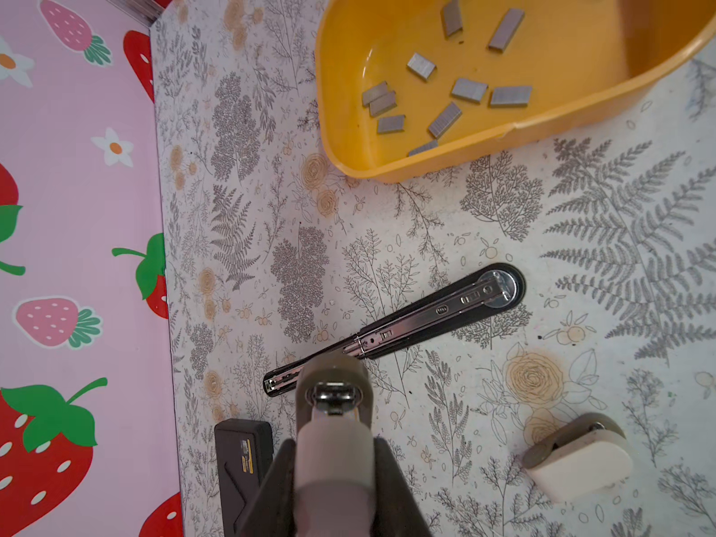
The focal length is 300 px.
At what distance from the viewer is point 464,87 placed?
269 mm

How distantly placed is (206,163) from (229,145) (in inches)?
2.21

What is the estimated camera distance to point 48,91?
43.6cm

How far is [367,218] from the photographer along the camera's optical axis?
0.319 meters

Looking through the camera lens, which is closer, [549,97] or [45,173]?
[549,97]

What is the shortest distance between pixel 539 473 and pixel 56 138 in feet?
2.314

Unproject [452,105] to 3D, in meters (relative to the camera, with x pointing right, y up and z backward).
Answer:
(0.080, 0.131, -0.273)

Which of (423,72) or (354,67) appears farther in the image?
(354,67)

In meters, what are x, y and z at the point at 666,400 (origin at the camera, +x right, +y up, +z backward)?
(0.202, -0.081, -0.210)

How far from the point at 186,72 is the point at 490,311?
0.573m

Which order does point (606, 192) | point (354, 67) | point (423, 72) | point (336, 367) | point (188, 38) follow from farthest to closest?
point (188, 38)
point (354, 67)
point (423, 72)
point (606, 192)
point (336, 367)

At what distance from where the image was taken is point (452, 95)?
0.275m

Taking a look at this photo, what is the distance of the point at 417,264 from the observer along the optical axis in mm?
292

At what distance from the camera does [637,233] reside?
0.221m

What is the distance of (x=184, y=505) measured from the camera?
46.3 cm

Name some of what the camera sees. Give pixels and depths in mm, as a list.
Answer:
- small beige stapler [330, 469]: 69 mm
- metal rail [411, 318]: 264 mm

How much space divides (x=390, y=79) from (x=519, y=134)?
0.501 ft

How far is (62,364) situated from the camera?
394 mm
